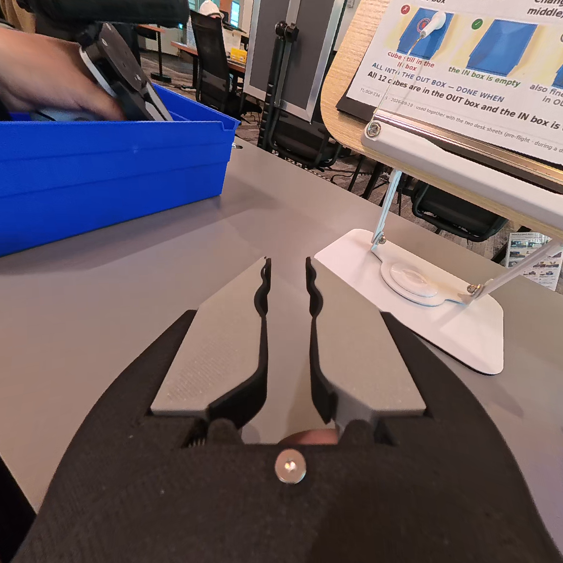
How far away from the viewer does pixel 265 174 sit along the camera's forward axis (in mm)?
515

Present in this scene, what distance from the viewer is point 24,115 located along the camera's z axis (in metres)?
0.260

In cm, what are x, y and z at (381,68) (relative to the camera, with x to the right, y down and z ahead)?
(8.6, -18.1, 22.5)

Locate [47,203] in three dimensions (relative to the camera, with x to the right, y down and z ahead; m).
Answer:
(-0.192, -0.064, 0.224)

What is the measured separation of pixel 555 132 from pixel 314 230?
256 mm

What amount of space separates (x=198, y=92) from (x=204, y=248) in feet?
10.117

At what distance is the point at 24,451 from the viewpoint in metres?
0.135

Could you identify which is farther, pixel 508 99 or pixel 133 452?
pixel 508 99

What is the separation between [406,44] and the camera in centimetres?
21.6

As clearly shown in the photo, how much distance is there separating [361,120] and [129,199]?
0.243 meters

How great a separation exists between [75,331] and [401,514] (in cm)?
22.0

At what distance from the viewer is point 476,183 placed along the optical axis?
0.187m

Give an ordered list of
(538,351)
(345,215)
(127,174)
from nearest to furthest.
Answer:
(127,174) < (538,351) < (345,215)

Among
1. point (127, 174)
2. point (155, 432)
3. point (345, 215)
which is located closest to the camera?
point (155, 432)

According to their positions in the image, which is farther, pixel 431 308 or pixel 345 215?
pixel 345 215

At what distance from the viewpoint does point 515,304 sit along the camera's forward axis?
0.360 m

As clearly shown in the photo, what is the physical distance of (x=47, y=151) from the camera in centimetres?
20.3

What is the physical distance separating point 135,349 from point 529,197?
28.7 cm

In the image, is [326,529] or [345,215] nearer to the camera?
[326,529]

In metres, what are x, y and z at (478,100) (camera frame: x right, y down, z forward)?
(0.148, -0.135, 0.195)

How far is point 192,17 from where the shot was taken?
88.22 inches

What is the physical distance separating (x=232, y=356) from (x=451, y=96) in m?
0.254

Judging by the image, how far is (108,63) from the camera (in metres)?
0.244
